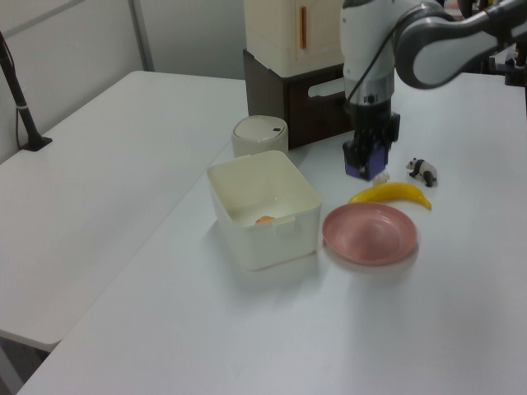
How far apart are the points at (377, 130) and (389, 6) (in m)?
0.24
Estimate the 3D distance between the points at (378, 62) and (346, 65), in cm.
5.7
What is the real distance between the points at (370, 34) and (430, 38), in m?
0.11
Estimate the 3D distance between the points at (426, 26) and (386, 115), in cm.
20.2
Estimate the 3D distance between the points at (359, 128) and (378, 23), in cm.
20.1
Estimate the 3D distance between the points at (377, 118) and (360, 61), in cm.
11.9
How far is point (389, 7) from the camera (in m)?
0.79
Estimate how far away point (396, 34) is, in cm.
79.8
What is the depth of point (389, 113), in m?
0.91
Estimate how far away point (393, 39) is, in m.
0.82
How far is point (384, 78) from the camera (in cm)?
85.0
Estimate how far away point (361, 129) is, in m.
0.92
